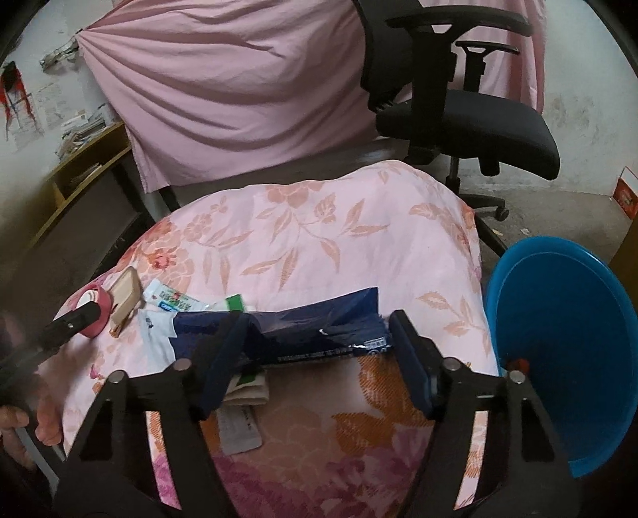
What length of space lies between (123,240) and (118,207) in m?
0.21

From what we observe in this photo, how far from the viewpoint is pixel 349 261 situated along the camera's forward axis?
153mm

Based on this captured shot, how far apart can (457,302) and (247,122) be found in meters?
0.94

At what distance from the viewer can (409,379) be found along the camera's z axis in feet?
0.25

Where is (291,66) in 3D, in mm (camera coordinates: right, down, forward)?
(-79, -648, 660)

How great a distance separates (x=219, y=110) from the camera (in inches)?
30.76

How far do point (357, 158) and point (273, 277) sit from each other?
3.014 feet

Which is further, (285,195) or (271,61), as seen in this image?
(271,61)

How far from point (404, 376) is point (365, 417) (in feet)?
0.10

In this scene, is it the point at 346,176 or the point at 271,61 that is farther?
the point at 271,61

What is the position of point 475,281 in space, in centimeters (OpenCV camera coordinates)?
(10.5, 1.8, 13.4)

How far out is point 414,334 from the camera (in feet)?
0.29

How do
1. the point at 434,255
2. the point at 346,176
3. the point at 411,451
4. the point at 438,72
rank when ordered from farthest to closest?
1. the point at 438,72
2. the point at 346,176
3. the point at 434,255
4. the point at 411,451

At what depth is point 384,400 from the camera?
93 millimetres

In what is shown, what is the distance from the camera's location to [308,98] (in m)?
0.75

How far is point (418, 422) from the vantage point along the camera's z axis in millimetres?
81

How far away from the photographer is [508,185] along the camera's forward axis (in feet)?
3.00

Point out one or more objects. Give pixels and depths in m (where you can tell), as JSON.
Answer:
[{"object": "pink flowered cloth", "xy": [319, 247], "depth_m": 0.170}, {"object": "blue plastic basin", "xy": [558, 339]}, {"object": "dark blue plastic wrapper", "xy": [315, 333], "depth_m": 0.102}]
